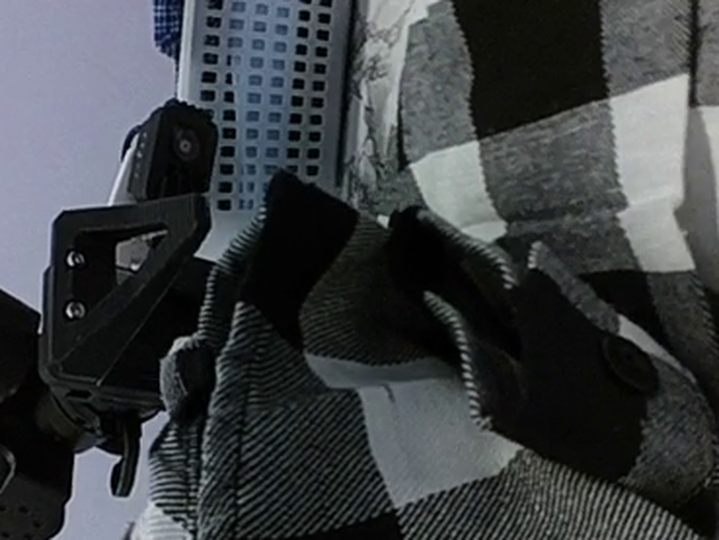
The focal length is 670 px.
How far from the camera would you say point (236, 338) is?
0.384 feet

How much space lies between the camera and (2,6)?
24.72 inches

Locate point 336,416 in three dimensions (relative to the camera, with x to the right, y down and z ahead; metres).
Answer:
(-0.004, 0.025, 0.113)

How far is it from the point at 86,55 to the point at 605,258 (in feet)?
2.170

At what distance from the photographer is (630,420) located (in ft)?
0.340

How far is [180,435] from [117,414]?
212mm

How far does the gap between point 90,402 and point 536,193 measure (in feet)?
0.716

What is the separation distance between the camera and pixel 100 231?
0.238 metres

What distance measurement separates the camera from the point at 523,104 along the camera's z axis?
158 millimetres

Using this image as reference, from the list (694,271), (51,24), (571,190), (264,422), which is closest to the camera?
(264,422)

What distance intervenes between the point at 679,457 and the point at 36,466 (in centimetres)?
32.2

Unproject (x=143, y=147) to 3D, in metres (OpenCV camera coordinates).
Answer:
(-0.101, -0.058, 0.301)

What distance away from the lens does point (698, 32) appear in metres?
0.120

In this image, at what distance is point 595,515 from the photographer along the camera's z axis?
0.294 ft

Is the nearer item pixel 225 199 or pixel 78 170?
pixel 225 199

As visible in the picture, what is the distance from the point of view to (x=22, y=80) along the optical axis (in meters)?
0.642

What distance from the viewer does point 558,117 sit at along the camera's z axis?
0.149m

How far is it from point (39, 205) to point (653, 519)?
697 millimetres

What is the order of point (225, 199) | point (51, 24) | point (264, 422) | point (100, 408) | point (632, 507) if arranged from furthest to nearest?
point (51, 24) > point (225, 199) > point (100, 408) > point (264, 422) > point (632, 507)

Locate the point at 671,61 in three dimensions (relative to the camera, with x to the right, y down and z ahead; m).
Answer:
(0.064, -0.043, 0.124)

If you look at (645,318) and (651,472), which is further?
(645,318)

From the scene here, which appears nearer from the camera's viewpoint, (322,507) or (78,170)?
(322,507)

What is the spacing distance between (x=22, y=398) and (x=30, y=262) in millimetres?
392
